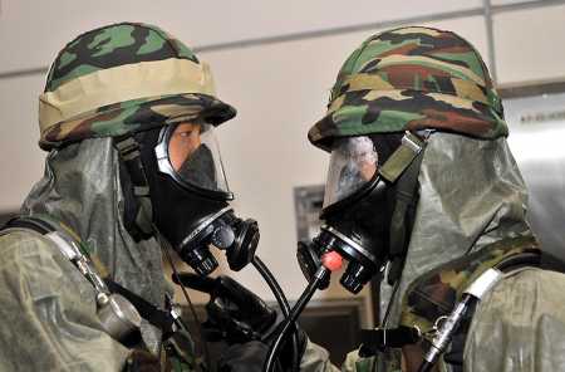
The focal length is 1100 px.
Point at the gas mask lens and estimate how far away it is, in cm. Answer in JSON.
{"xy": [192, 158], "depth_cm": 166.1}
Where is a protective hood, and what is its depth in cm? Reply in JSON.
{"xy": [99, 216], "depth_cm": 159.5}
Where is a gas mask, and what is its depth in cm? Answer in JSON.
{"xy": [367, 206], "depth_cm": 156.7}
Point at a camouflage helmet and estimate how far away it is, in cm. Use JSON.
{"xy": [411, 89], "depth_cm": 153.7}
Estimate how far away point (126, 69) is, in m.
1.628
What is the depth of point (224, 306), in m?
1.794
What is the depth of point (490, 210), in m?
1.503
